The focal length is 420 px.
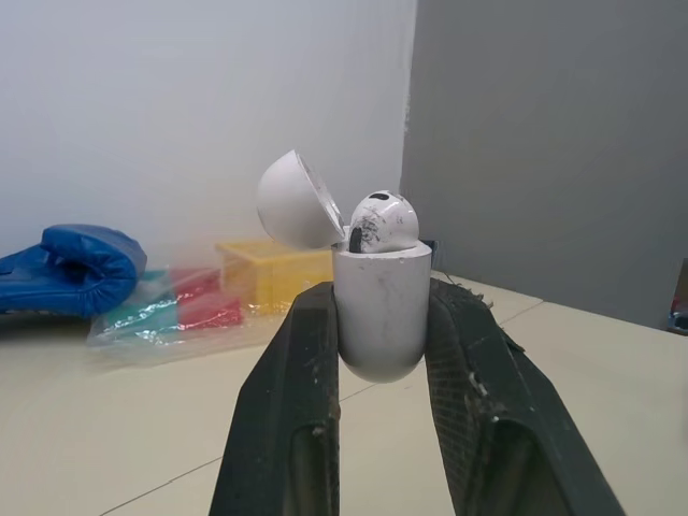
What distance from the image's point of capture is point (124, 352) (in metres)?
0.436

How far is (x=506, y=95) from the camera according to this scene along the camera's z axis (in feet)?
2.669

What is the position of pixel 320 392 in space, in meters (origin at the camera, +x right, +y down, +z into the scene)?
(-0.003, 0.020, 0.062)

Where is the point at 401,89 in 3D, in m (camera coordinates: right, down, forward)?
(0.135, -0.392, 0.973)

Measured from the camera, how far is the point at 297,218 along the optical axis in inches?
3.23

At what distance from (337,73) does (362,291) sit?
33.39 inches

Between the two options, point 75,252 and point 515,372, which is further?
point 75,252

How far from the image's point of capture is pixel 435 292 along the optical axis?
0.085 metres

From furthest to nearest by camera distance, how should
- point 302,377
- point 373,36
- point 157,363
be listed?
point 373,36 → point 157,363 → point 302,377

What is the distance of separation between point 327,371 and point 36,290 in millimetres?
519

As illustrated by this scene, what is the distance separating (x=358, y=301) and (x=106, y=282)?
0.477 meters

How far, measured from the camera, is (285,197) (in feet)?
0.266

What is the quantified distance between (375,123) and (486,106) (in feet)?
0.792

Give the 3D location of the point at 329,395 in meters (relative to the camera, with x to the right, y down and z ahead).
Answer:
(-0.002, 0.020, 0.062)

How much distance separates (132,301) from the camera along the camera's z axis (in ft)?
1.671

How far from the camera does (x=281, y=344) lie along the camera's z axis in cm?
7.2

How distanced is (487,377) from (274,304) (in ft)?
1.691

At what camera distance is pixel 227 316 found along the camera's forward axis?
0.520m

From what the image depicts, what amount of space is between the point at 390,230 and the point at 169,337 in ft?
1.467

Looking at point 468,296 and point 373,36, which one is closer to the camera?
point 468,296

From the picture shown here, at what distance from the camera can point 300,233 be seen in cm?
8.4

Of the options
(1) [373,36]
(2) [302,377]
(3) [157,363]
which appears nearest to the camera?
(2) [302,377]
